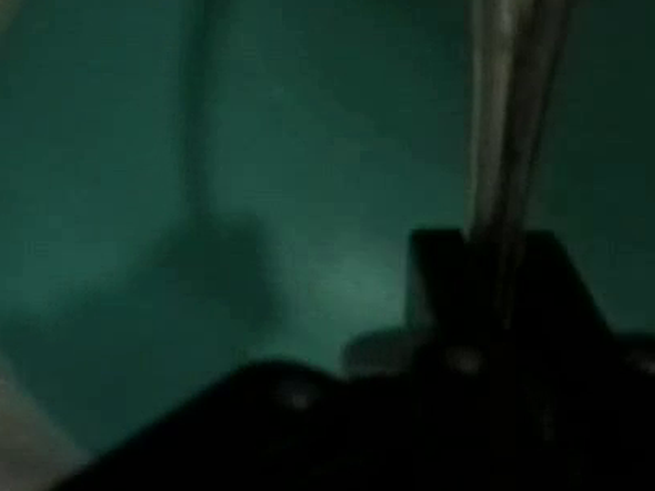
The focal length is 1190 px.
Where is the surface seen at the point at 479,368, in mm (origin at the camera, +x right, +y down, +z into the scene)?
(16, 13, 129)

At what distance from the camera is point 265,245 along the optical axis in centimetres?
21.4

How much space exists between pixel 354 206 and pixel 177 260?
0.111ft

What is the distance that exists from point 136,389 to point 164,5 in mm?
71

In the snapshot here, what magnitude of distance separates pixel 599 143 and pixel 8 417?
0.168 metres

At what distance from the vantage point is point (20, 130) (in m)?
0.168

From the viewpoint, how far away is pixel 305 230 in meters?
0.215

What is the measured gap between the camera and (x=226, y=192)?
205 millimetres

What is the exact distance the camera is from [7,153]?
0.550 ft

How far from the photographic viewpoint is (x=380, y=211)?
217 millimetres

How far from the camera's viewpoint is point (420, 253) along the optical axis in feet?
0.531

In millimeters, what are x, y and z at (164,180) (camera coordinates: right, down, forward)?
(-27, -11, 196)

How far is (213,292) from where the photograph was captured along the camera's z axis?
21.4cm

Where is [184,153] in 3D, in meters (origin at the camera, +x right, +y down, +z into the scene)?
(-0.024, -0.015, 0.195)

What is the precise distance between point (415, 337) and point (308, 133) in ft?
0.198

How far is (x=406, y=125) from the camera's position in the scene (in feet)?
0.676
